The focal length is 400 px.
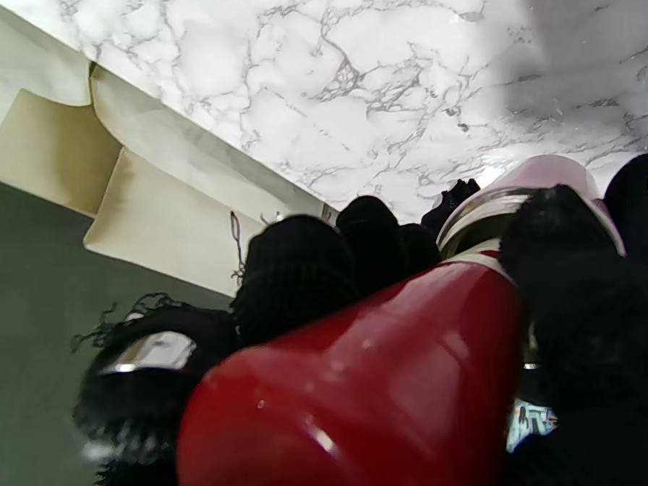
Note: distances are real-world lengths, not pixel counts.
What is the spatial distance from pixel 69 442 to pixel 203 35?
1.720 feet

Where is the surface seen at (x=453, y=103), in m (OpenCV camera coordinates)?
(0.114, -0.122, 0.338)

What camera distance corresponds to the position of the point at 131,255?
23.28 inches

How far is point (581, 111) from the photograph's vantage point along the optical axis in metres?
0.307

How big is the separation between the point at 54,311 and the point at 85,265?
2.65 inches

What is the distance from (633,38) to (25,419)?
2.305 feet

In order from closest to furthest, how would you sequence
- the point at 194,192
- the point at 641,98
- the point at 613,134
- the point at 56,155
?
the point at 641,98 → the point at 613,134 → the point at 56,155 → the point at 194,192

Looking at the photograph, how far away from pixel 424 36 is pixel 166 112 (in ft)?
1.401

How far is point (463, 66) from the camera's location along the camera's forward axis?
0.970 ft

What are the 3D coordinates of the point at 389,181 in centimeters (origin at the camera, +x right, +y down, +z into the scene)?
(8.7, -8.0, 51.3)

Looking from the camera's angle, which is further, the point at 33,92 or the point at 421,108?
the point at 33,92

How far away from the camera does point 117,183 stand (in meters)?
0.573

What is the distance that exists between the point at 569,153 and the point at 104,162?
0.569m

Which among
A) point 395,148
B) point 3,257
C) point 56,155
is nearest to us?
point 395,148

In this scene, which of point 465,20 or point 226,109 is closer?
point 465,20

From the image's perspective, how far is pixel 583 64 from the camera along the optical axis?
0.264m

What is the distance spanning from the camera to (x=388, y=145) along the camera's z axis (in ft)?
1.419

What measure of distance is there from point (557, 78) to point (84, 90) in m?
0.539

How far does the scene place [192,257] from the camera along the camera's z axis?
0.659 metres

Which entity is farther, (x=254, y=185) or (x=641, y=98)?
(x=254, y=185)

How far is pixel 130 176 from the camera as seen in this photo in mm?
585

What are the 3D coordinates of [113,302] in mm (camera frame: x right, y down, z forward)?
(-295, 85, 579)

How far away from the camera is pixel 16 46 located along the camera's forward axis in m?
0.464
